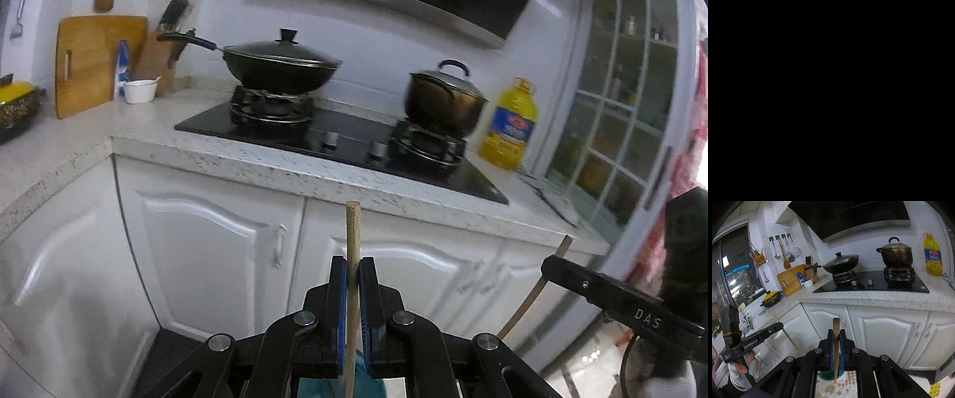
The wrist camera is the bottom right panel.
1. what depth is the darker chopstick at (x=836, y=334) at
4.5 in
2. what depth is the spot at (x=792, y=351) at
28.9 in
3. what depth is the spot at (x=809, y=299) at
25.3 in
